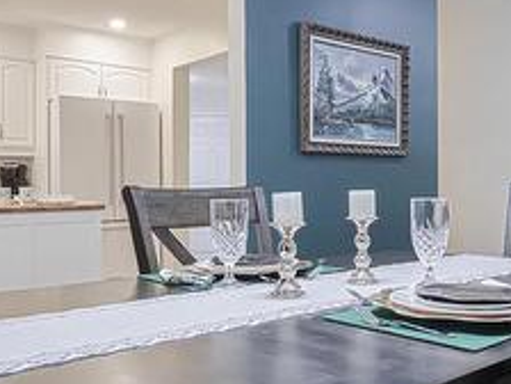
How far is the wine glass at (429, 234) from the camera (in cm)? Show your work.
Endpoints: (429, 196), (429, 282)
Actual size ≈ 19.5 cm
Apparent size = 282 − 196 = 86 px
Focal length ≈ 630 px
Distance = focal length × actual size ÷ apparent size = 630 × 19.5 ÷ 86 = 142.8 cm
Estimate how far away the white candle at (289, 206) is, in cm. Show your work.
Endpoints: (287, 191), (287, 226)
Actual size ≈ 8.0 cm
Apparent size = 226 − 191 = 35 px
Distance = focal length × actual size ÷ apparent size = 630 × 8.0 ÷ 35 = 144.0 cm
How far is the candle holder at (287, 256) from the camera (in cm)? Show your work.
Endpoints: (285, 224), (287, 298)
Actual size ≈ 16.5 cm
Apparent size = √((287 − 285)² + (298 − 224)²) = 74 px
Distance = focal length × actual size ÷ apparent size = 630 × 16.5 ÷ 74 = 140.5 cm
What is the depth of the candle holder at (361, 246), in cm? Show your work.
Endpoints: (361, 217), (362, 285)
Actual size ≈ 17.1 cm
Apparent size = √((362 − 361)² + (285 − 217)²) = 68 px
Distance = focal length × actual size ÷ apparent size = 630 × 17.1 ÷ 68 = 158.4 cm
